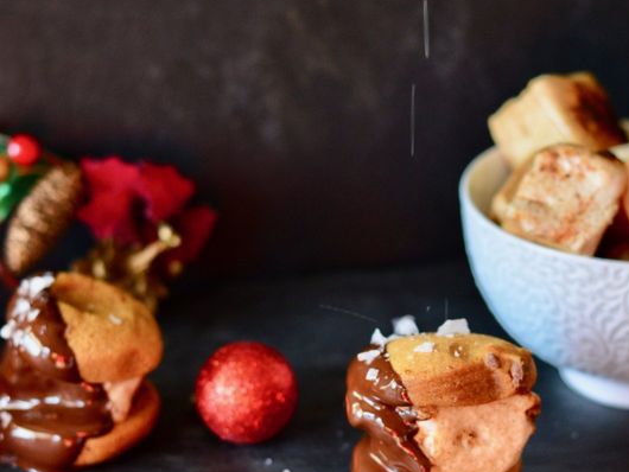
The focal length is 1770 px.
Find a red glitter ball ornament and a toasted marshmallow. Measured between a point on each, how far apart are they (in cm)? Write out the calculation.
Red glitter ball ornament: pixel (246, 393), depth ≈ 54.6 cm
Toasted marshmallow: pixel (556, 118), depth ≈ 57.9 cm
Offset across the image ≈ 13.2 cm
Depth offset = 57.9 - 54.6 = 3.3 cm
Straight-line distance = √(offset across the image² + depth offset²) = √(13.2² + 3.3²) = 13.6 cm
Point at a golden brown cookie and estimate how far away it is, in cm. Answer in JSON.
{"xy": [439, 426], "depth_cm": 49.8}
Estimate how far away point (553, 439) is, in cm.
55.9
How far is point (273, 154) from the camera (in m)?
0.64
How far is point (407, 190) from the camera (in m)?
0.66
